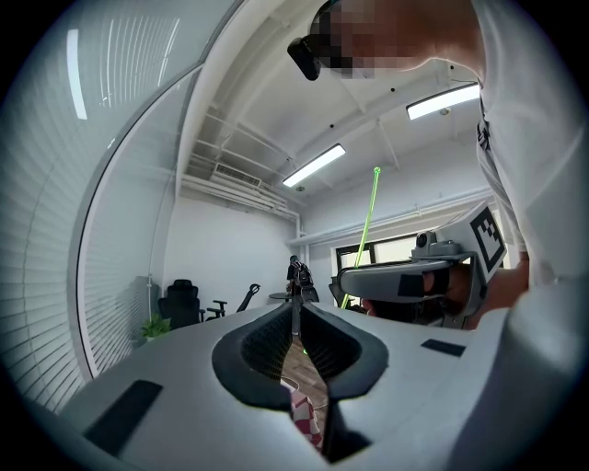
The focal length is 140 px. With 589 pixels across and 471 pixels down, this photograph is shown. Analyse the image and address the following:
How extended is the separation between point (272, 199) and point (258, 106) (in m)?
1.962

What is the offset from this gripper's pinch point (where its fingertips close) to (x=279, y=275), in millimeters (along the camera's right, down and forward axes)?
(-459, 1001, 3217)

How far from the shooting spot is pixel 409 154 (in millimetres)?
2140

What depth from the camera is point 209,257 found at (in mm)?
2305

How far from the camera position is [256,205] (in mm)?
2994

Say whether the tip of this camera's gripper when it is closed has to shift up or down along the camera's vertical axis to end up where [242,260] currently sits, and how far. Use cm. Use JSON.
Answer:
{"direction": "down", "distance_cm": 53.4}

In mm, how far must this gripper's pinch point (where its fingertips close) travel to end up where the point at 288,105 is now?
2388

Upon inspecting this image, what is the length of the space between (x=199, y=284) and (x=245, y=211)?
183.8 centimetres

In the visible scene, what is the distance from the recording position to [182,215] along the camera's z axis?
208.4 cm

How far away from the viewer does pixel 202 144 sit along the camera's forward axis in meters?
1.893

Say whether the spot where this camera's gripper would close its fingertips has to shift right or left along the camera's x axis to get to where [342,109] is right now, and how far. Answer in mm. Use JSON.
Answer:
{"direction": "right", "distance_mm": 672}

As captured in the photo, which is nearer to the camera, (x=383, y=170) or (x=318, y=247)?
(x=383, y=170)

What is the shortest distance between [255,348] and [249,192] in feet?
9.760

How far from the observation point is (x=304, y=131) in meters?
2.009

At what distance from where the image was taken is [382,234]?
2664 mm

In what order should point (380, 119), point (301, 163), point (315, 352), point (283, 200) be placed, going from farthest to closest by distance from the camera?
point (283, 200), point (301, 163), point (380, 119), point (315, 352)

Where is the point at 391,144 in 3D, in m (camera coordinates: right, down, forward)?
(1.725, -1.623, 1.999)

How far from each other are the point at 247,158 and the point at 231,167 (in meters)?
0.322

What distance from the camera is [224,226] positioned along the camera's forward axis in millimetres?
2667

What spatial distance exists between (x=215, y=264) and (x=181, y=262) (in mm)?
616

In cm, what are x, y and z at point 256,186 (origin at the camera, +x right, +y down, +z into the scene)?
(-82.9, -94.3, 264.5)

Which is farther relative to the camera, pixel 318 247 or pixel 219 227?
pixel 318 247

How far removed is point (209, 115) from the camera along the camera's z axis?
1.454 m

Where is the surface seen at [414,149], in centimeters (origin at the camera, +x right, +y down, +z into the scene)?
(230.5, -165.1, 199.0)

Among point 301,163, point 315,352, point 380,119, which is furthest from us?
point 301,163

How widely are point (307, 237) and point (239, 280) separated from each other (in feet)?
6.003
